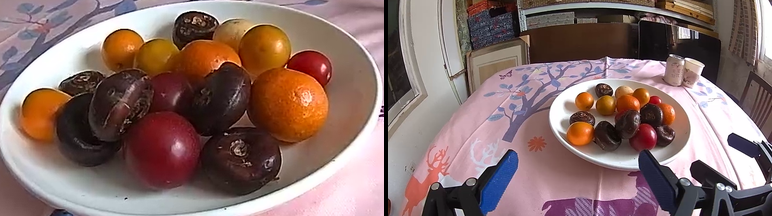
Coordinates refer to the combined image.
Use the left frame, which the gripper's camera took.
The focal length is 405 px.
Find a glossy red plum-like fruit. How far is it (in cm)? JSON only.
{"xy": [163, 149], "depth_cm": 19.4}
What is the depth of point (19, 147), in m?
0.216
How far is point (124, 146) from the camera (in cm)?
20.2
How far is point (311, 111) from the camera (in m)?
0.218
